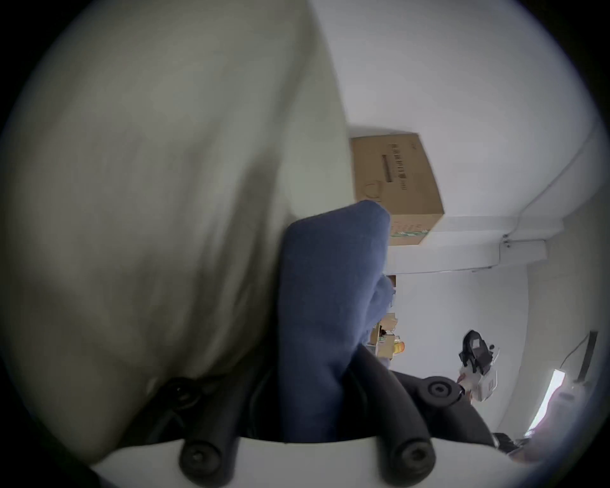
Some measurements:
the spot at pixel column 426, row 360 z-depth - 223.5 centimeters
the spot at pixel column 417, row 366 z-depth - 226.0 centimeters
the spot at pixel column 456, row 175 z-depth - 110.1 centimeters
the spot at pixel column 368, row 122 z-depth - 90.3 centimeters
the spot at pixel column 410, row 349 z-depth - 243.4 centimeters
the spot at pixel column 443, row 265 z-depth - 258.7 centimeters
